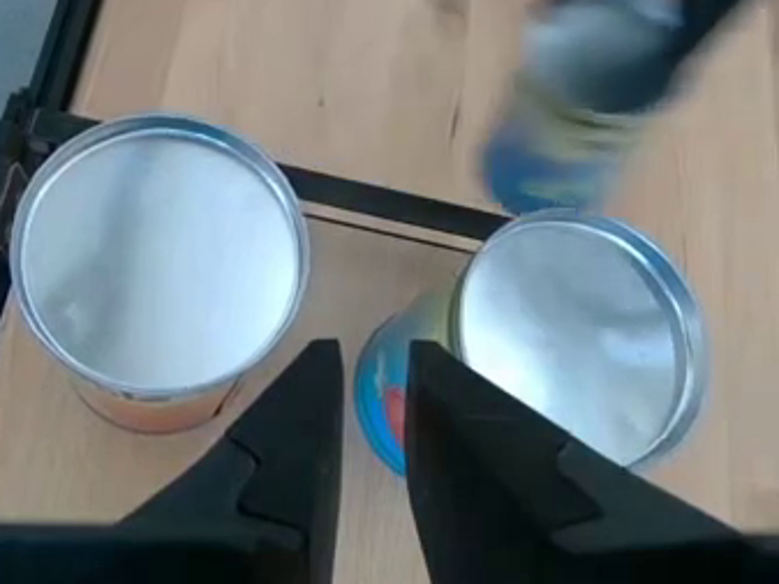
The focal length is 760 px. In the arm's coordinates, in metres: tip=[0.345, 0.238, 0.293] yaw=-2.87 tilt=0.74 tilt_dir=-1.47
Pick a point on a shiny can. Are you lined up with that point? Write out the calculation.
Shiny can: pixel (583, 102)
Going straight down, the gripper lands at: (228, 507)
Error right in the picture ≈ 0.127 m
Error up in the picture ≈ 0.148 m
Picture right, in the arm's axes = (cos(yaw), sin(yaw)) = (cos(-2.87), sin(-2.87)) = (-0.963, -0.268)
Picture up, in the arm's axes = (-sin(yaw), cos(yaw)) = (0.268, -0.963)
Move = error right * picture right + error up * picture up = 0.127 * (-0.963, -0.268) + 0.148 * (0.268, -0.963) = (-0.083, -0.177) m
Goal = tip + move = (0.345, 0.238) + (-0.083, -0.177) = (0.262, 0.061) m
Distance to move = sqrt((-0.083)^2 + (-0.177)^2) = 0.195 m
Lined up (within 0.02 m)? 0.195 >= 0.02, so no
